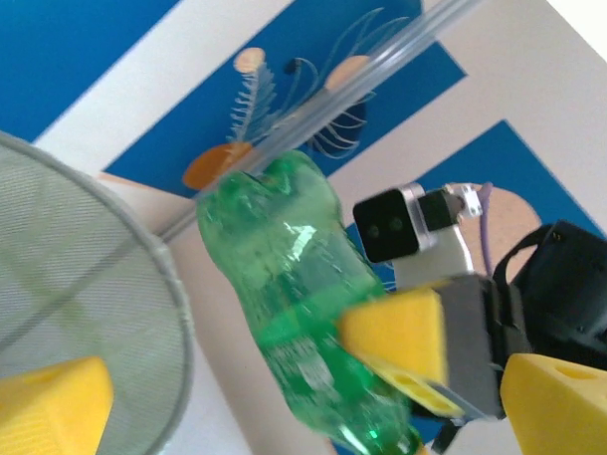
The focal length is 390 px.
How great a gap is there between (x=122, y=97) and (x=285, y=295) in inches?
20.20

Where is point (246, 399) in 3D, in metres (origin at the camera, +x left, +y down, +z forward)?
(0.121, 0.363, 0.818)

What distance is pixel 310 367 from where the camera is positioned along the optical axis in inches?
6.04

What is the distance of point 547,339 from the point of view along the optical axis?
0.758ft

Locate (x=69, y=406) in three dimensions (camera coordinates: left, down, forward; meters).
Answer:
(0.048, 0.036, 0.078)

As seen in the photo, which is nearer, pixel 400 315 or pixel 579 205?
pixel 400 315

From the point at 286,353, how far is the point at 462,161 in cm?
68.2

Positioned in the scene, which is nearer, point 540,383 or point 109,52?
point 540,383

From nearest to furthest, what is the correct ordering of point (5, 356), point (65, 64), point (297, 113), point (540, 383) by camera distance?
point (540, 383) → point (5, 356) → point (65, 64) → point (297, 113)

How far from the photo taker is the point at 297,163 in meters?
0.161

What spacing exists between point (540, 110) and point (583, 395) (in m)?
0.777

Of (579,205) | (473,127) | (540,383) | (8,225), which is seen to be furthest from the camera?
(473,127)

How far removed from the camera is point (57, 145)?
1.829 ft

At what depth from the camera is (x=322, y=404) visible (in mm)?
155

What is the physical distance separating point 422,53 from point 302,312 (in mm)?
769

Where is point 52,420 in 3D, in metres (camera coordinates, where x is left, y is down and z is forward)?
(0.048, 0.037, 0.073)

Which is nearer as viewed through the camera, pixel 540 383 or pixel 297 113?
pixel 540 383

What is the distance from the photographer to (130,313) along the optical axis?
0.355 metres

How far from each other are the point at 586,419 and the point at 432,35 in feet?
2.728

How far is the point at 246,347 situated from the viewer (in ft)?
2.736

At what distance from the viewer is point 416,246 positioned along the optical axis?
0.224m

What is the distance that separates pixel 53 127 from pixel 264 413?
64.4 cm

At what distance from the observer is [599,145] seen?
670 millimetres
